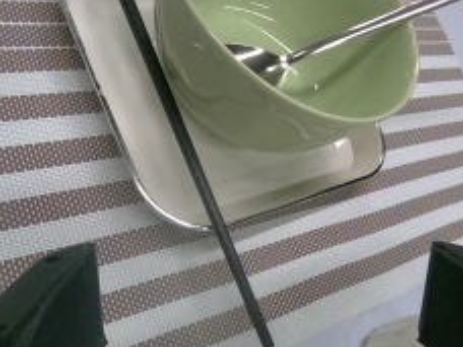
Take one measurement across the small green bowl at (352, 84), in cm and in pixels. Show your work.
Physical span ≈ 11.0 cm
Opposite edges: (167, 75), (417, 75)
Span in pixels = 417 − 167 = 250 px
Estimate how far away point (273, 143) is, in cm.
18.9
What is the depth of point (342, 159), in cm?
25.1
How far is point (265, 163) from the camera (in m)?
0.226
